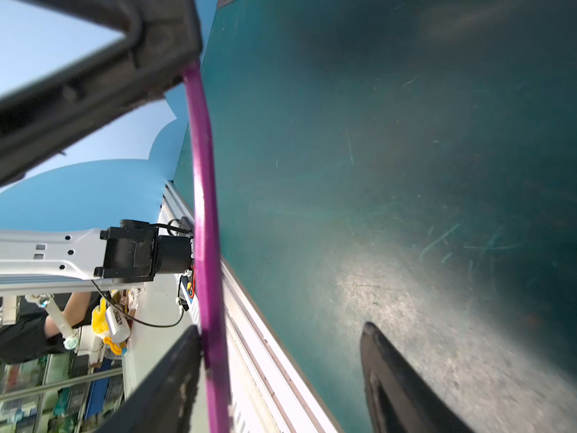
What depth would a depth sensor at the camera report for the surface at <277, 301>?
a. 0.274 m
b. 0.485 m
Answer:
a
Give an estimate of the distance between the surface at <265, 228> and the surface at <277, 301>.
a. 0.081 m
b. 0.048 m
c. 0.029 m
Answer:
a
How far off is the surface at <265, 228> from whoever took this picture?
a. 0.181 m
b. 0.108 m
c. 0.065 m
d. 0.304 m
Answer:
d
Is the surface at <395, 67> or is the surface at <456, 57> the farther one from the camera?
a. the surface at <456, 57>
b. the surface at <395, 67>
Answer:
b
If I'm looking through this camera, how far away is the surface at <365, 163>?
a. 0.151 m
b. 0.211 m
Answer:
b
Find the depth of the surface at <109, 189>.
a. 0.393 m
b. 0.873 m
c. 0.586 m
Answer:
c
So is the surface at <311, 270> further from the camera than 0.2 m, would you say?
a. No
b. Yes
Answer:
b
